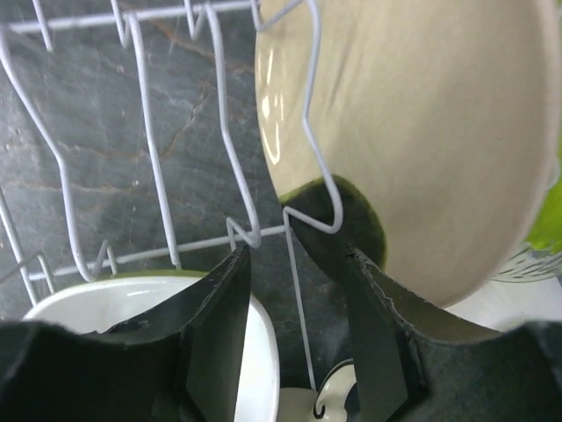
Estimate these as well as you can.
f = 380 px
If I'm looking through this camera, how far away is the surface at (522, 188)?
~0.09 m
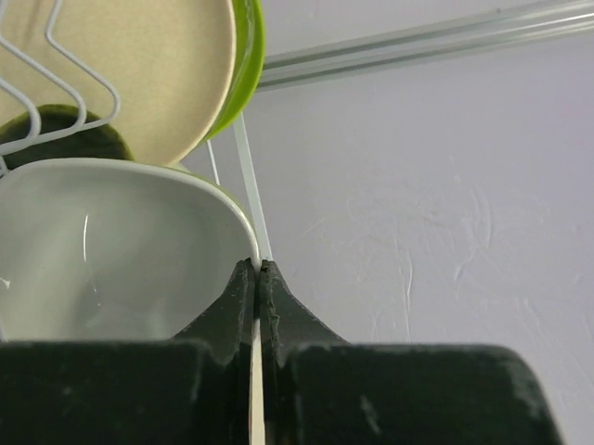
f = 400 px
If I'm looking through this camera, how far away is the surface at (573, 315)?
~0.37 m
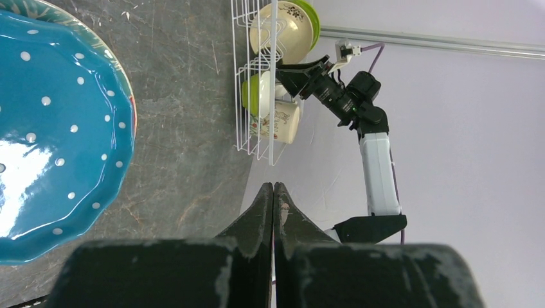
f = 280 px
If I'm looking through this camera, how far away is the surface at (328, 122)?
~0.89 m
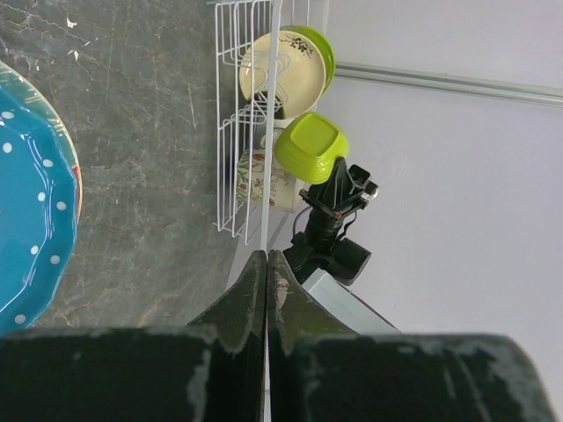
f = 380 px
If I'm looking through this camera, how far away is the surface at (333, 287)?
~0.61 m
